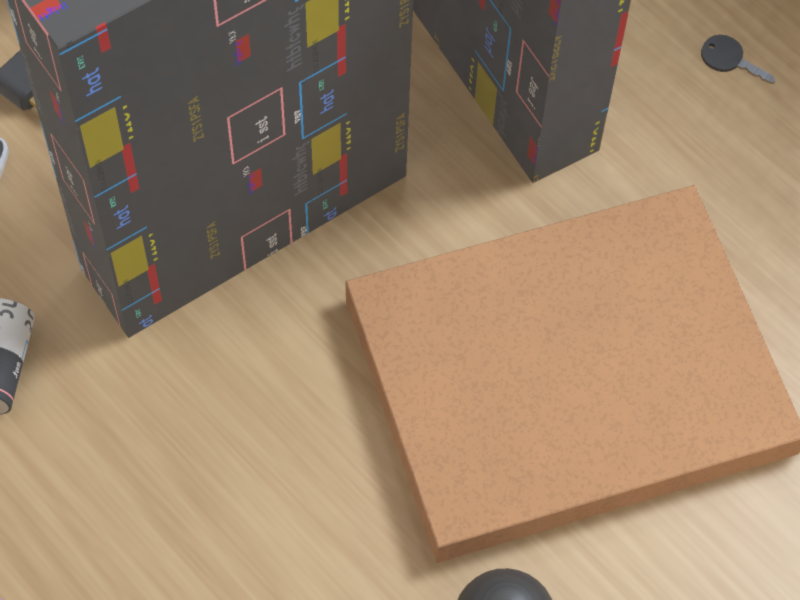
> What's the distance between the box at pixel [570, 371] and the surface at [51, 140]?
approx. 32.8 centimeters
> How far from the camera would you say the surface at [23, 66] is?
approx. 123.3 centimeters
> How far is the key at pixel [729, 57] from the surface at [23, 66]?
approx. 45.4 centimeters
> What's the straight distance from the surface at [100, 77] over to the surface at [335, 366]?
approx. 29.3 centimeters
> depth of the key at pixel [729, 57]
approx. 126.9 centimeters
